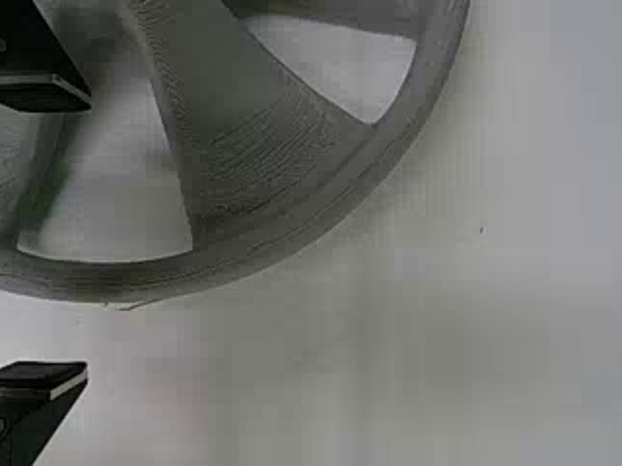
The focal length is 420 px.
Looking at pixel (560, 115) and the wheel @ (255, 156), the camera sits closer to the wheel @ (255, 156).
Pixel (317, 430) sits 20.3 centimetres from the camera.
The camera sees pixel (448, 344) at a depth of 21.3 centimetres.
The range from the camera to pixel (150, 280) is 15.3 centimetres.
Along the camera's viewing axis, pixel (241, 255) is 16.0 centimetres out.
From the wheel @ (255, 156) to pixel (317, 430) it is 13.4 centimetres.
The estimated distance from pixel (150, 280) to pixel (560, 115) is 21.8 centimetres.
